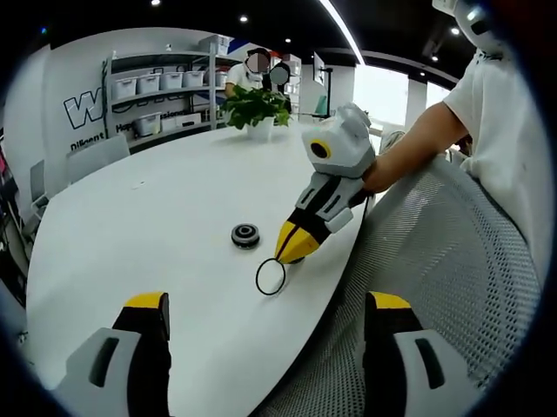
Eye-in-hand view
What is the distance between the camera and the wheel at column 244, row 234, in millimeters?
270 mm
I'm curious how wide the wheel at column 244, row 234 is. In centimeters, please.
4.4 cm
